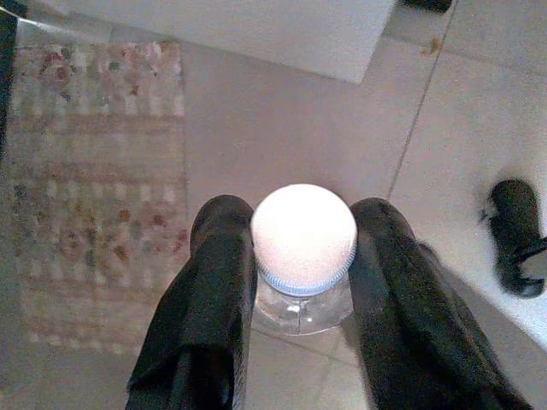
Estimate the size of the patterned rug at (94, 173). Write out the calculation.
Actual size ~ 62.9 cm
Edge pixels: (90, 45), (100, 350)
Apparent size = sqrt((100 - 90)**2 + (350 - 45)**2) = 305 px
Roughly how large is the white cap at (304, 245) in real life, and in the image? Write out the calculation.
Actual size ~ 2.8 cm
Edge pixels: (304, 184), (304, 295)
Apparent size = 295 - 184 = 111 px
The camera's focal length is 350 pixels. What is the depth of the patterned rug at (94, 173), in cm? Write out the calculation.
Depth = focal length * actual size / apparent size = 350 * 62.9 / 305 = 72.2 cm
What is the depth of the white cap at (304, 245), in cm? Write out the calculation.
Depth = focal length * actual size / apparent size = 350 * 2.8 / 111 = 8.8 cm
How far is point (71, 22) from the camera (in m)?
0.65
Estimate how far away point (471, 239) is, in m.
0.59
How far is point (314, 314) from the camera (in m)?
0.10
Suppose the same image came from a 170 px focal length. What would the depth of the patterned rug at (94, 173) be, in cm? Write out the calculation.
Depth = focal length * actual size / apparent size = 170 * 62.9 / 305 = 35.1 cm
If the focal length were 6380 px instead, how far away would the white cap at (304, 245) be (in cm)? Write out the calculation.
Depth = focal length * actual size / apparent size = 6380 * 2.8 / 111 = 160.9 cm
